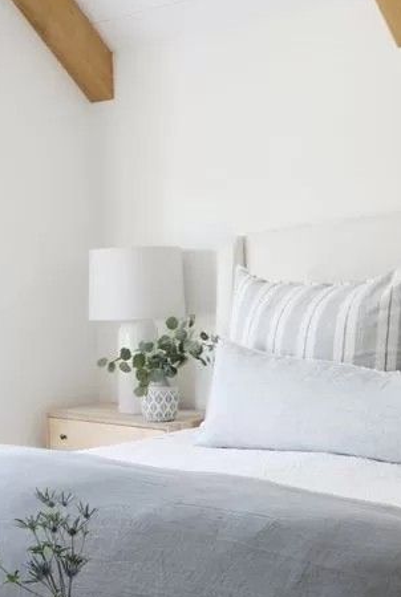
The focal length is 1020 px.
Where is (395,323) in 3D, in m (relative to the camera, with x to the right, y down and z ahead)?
(0.53, 0.07, 2.82)

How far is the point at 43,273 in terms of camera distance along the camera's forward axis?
424cm

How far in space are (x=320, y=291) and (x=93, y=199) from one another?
1.66 m

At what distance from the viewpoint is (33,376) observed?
4204 millimetres

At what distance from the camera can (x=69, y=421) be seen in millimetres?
4022

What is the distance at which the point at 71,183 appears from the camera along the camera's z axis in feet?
14.2

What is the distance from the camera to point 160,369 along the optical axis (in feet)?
12.3

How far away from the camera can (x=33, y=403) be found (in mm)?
4203

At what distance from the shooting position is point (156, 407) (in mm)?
3719

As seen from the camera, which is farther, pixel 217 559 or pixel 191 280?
pixel 191 280

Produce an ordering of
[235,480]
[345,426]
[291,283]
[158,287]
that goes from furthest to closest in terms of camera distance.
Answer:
[158,287] > [291,283] > [345,426] > [235,480]

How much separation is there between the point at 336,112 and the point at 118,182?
1119mm

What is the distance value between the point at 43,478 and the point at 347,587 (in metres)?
0.76

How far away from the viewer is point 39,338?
422 centimetres

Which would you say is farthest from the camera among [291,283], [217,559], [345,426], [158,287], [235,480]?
[158,287]

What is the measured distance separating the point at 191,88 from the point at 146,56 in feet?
0.96

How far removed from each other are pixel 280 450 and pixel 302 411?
0.13m

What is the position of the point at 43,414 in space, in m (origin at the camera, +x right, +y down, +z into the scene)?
(-0.66, 0.49, 4.24)

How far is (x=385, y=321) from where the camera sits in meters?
2.83

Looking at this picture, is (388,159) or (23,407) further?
(23,407)

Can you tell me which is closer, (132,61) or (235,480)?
(235,480)

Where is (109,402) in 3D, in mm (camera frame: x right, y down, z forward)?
(-391, 447, 4360)

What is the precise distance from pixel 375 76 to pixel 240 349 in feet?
3.62
